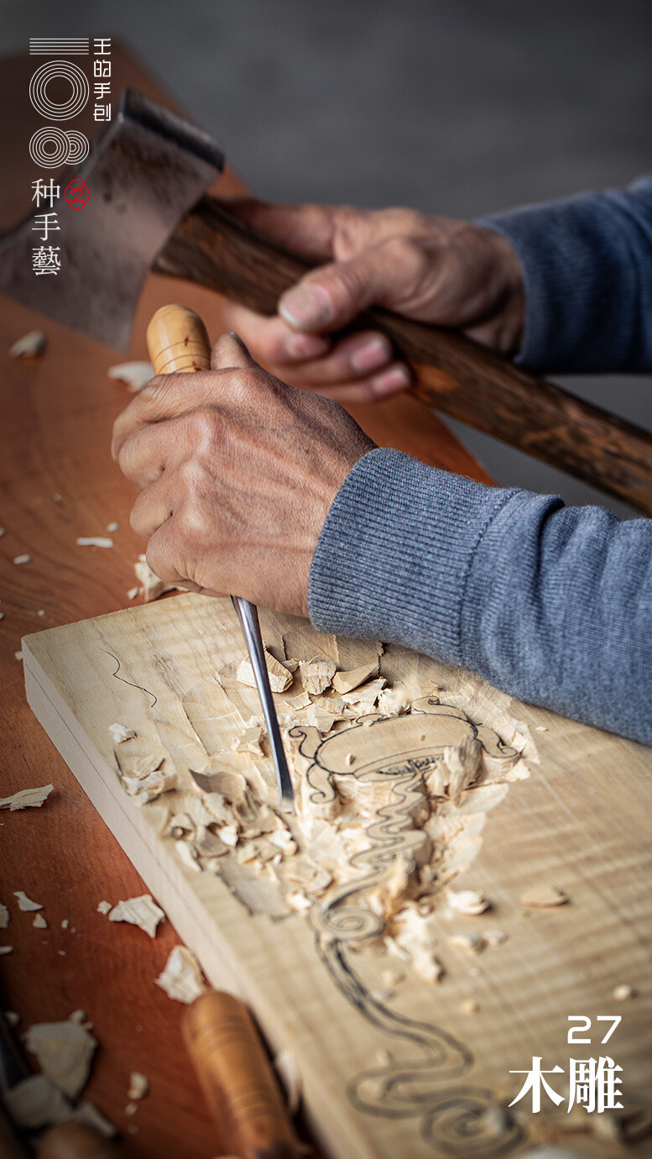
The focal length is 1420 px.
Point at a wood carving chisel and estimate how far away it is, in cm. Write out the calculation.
Location: (195, 354)
Opposite edges: (168, 306), (293, 810)
Apparent span = √((293 − 168)² + (810 − 306)²) = 519 px
True span ≈ 24.4 cm
Distance = focal length × true span ÷ apparent span = 1420 × 24.4 ÷ 519 = 66.8 cm
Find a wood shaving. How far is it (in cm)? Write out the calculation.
Location: (63, 1052)
Opposite edges: (40, 1022), (85, 1085)
Apparent span = √((85 − 40)² + (1085 − 1022)²) = 77 px
True span ≈ 2.8 cm
Distance = focal length × true span ÷ apparent span = 1420 × 2.8 ÷ 77 = 51.6 cm
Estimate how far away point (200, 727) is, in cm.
61.6
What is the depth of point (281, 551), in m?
0.630
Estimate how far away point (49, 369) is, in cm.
91.6
